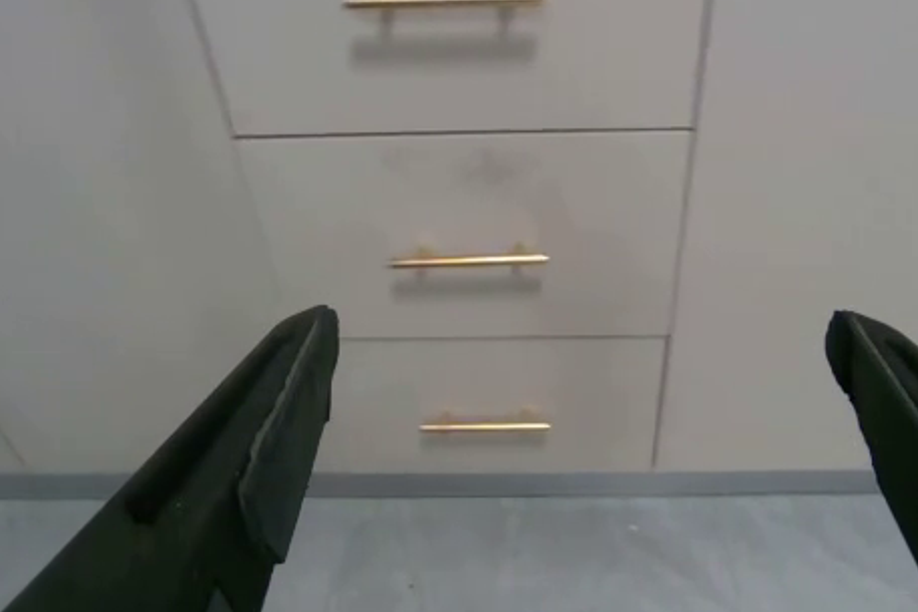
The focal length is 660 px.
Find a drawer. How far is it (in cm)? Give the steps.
Position in the image: (575, 63)
Edges: (215, 59), (696, 59)
Size in pixels = 696 − 215 = 481 px
Actual size ≈ 38.4 cm
Distance from the camera = focal length × actual size / size in pixels = 660 × 38.4 / 481 = 52.7 cm
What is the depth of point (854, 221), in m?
0.60
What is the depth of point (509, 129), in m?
0.56
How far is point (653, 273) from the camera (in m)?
0.65
